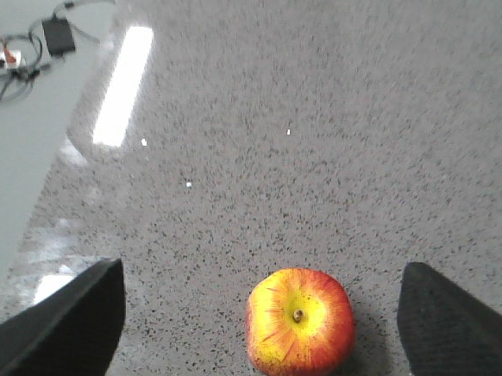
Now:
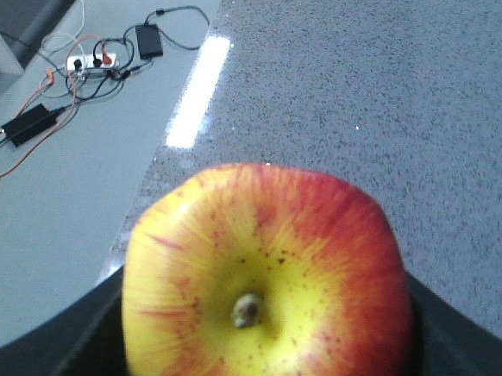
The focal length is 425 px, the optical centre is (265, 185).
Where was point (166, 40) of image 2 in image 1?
[79, 35]
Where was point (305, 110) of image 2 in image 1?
[229, 115]
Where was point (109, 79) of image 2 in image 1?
[15, 81]
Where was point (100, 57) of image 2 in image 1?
[2, 56]
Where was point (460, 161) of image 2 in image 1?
[402, 163]
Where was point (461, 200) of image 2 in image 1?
[407, 209]
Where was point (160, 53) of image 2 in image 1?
[73, 49]
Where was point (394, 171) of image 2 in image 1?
[333, 180]
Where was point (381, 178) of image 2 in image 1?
[320, 190]
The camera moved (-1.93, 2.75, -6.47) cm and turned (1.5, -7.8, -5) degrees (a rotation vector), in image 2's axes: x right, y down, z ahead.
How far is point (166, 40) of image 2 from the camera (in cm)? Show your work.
Match in image 1: (79, 35)
Lens distortion: small
Without the rotation = (79, 35) rotated by (-1.5, 7.8, 5) degrees = (158, 42)
Parallax in x = 158 - 166 = -8 px, too small to triangulate
Estimated depth: about 195.7 cm
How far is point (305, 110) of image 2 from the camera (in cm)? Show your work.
Match in image 1: (229, 115)
Lens distortion: small
Without the rotation = (229, 115) rotated by (-1.5, 7.8, 5) degrees = (293, 126)
Parallax in y = 126 - 110 = 16 px
Pixels from centre = 126 - 185 = -59 px
Depth = (focal length * move down - pixels from centre * move ahead) / parallax = (425 * 2.75 - (-59) * (-6.47)) / 16 = (1168.75 - 381.73) / 16 = 787.02 / 16 = 49.2 cm
